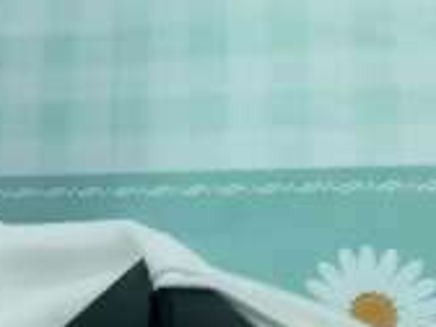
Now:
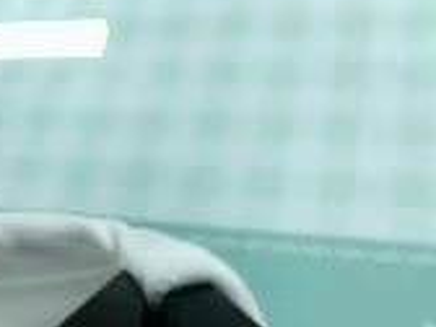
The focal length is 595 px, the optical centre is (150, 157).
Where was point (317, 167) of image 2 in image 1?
[201, 100]
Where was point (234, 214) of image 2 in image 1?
[113, 163]
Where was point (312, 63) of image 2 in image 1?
out of view
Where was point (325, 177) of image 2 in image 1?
[210, 112]
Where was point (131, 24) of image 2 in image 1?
out of view
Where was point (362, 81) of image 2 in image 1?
out of view
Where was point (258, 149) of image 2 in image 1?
[134, 85]
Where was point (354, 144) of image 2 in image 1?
[239, 69]
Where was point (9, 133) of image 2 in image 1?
out of view
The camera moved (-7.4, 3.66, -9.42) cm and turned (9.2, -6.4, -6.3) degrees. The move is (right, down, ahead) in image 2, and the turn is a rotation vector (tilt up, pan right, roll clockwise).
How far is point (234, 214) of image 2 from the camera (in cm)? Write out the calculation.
In image 1: (113, 163)
Lens distortion: small
Without the rotation = (113, 163) rotated by (-9.2, 6.4, 6.3) degrees = (174, 259)
Parallax in x = 174 - 234 = -60 px
Pixels from centre = 174 - 150 = 24 px
Depth = (focal length * move right - pixels from centre * move ahead) / parallax = (595 * (-7.4) - 24 * (-9.42)) / (-60) = (-4403 - (-226.08)) / (-60) = -4176.92 / (-60) = 69.6 cm
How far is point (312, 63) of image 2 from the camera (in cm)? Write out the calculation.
In image 1: out of view, so can't triangulate
Depth ~ 73.8 cm
